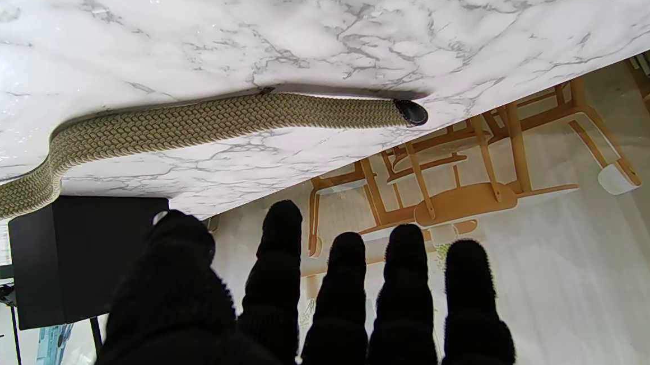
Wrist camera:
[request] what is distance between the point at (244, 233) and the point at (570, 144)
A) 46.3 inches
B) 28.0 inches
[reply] B
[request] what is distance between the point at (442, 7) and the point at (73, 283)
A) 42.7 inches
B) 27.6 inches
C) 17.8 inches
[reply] C
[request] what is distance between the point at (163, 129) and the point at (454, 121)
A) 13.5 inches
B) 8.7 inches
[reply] A
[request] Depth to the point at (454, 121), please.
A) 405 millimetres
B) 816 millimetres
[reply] A
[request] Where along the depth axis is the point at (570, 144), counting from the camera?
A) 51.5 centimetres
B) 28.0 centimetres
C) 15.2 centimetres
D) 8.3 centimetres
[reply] A
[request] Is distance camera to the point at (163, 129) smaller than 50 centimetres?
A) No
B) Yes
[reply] B
